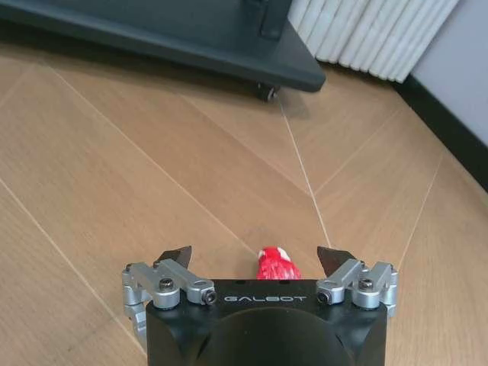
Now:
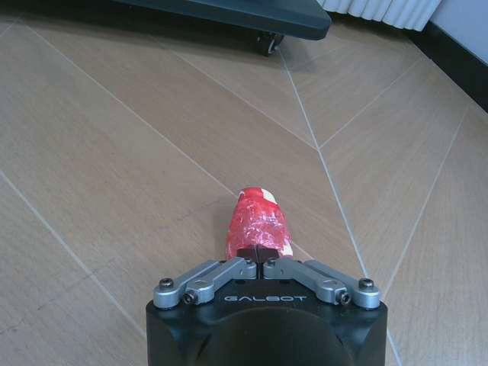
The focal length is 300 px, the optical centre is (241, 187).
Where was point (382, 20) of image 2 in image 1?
[368, 70]
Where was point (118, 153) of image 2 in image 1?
[134, 197]
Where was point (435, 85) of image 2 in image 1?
[414, 133]
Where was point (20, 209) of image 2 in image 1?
[47, 251]
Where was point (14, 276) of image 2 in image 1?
[44, 317]
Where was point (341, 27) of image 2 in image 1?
[332, 73]
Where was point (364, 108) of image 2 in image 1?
[352, 155]
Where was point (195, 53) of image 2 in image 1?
[201, 97]
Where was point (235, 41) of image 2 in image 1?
[238, 86]
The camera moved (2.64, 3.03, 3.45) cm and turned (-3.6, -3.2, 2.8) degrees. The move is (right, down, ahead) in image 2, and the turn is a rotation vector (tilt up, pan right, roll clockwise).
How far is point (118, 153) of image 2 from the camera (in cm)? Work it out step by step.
In image 1: (134, 197)
Lens distortion: small
With the camera's turn undone = (134, 197) rotated by (3.6, 3.2, -2.8) degrees = (153, 183)
Parallax in x = 153 − 118 = 35 px
Pixels from centre = 153 − 241 = -88 px
Depth = (focal length × move right − pixels from centre × move ahead) / parallax = (300 × 2.64 − (-88) × 3.45) / 35 = (792 − (-303.6)) / 35 = 1095.6 / 35 = 31.3 cm
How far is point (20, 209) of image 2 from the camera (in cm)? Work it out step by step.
In image 1: (47, 251)
Lens distortion: small
With the camera's turn undone = (47, 251) rotated by (3.6, 3.2, -2.8) degrees = (75, 238)
Parallax in x = 75 − 20 = 55 px
Pixels from centre = 75 − 241 = -166 px
Depth = (focal length × move right − pixels from centre × move ahead) / parallax = (300 × 2.64 − (-166) × 3.45) / 55 = (792 − (-572.7)) / 55 = 1364.7 / 55 = 24.8 cm
